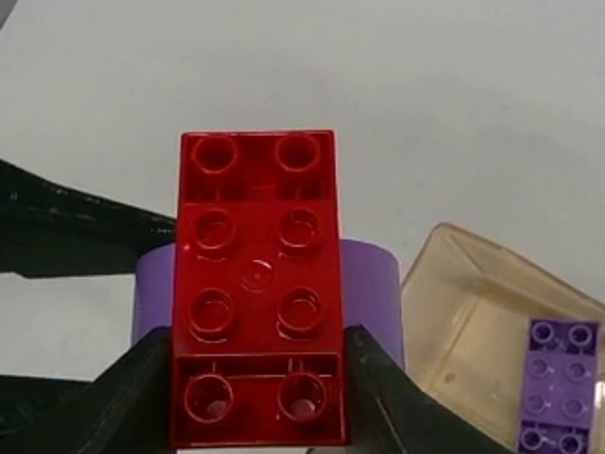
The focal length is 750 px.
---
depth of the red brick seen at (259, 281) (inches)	5.4
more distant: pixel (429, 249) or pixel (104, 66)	pixel (104, 66)
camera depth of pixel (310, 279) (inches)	5.4
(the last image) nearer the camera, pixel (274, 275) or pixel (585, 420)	pixel (274, 275)
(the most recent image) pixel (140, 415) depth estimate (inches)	4.1
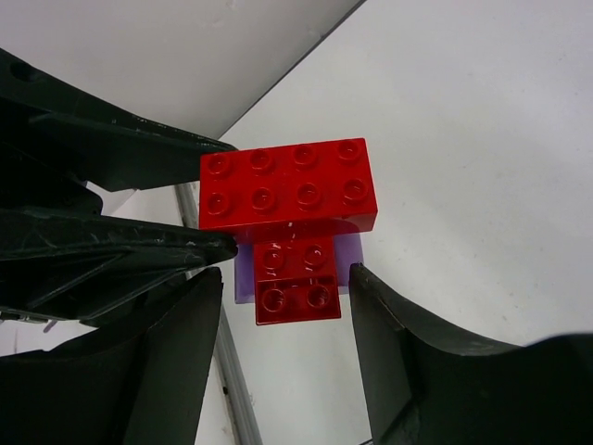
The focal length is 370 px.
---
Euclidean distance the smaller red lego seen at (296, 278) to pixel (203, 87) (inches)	23.7
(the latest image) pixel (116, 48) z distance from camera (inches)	21.8
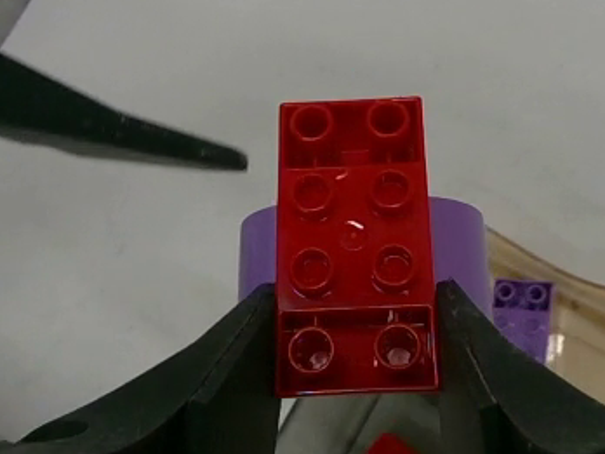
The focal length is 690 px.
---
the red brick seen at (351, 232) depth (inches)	5.3
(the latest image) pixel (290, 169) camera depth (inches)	5.6
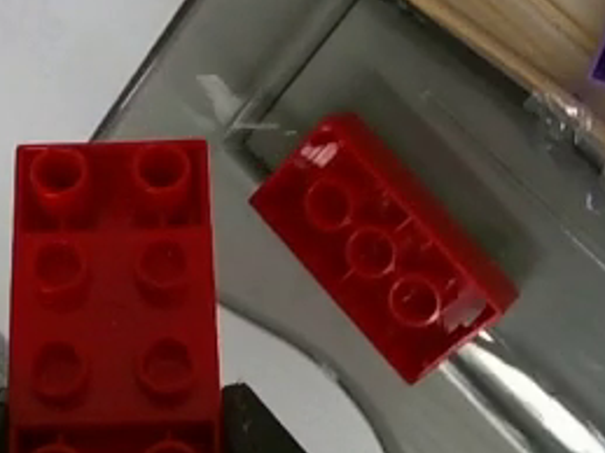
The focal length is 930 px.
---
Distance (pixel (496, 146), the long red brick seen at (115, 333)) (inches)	5.4
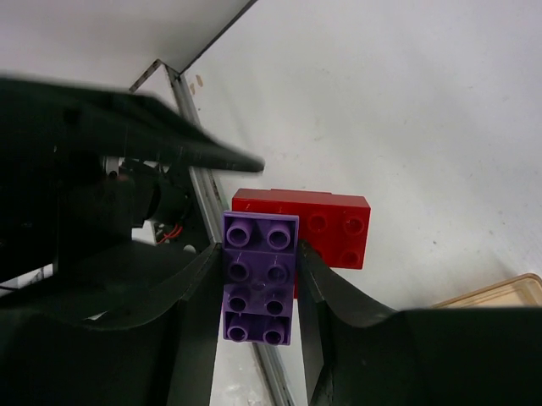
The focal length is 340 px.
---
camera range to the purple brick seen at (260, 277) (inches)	5.6
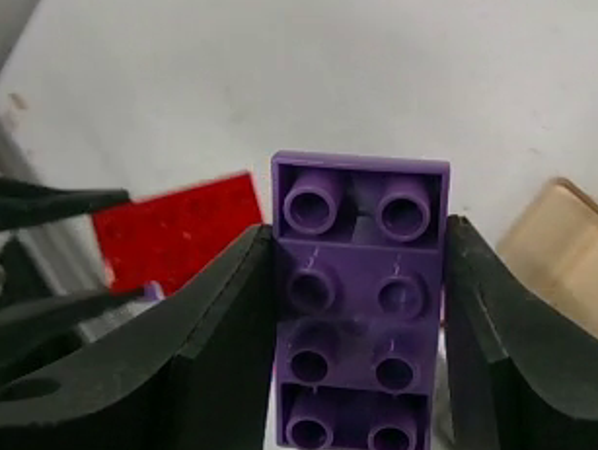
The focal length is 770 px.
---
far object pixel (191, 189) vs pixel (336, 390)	pixel (191, 189)
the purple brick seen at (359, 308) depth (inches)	5.7
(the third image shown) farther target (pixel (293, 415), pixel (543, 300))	pixel (293, 415)
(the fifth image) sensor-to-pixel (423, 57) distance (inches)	14.5
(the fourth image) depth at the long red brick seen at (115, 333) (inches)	5.3
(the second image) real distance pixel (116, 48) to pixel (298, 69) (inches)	11.0
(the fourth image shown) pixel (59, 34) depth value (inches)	11.4
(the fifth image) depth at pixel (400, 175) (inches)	14.1
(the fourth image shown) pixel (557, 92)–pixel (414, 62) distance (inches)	2.4
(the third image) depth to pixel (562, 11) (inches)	15.8
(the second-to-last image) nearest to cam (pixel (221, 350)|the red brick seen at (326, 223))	red brick seen at (326, 223)
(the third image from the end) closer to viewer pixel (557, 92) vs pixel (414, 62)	pixel (557, 92)
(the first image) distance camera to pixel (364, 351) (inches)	5.0
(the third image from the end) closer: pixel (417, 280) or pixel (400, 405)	pixel (417, 280)
